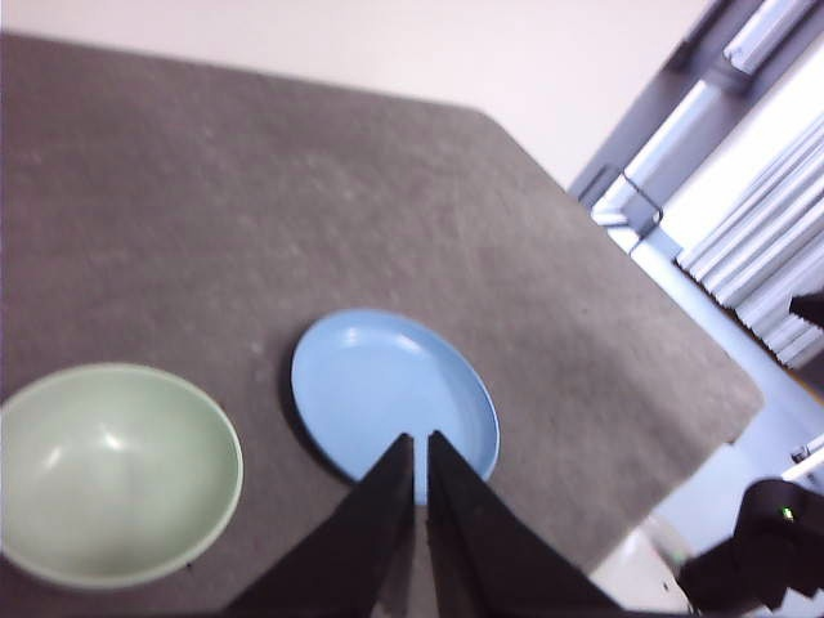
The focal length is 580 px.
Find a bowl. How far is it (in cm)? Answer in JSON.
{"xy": [117, 470], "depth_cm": 37.9}
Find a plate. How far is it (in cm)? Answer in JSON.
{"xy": [393, 393], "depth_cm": 53.7}
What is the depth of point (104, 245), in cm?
50.1
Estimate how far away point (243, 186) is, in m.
0.658
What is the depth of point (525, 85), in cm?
126.6
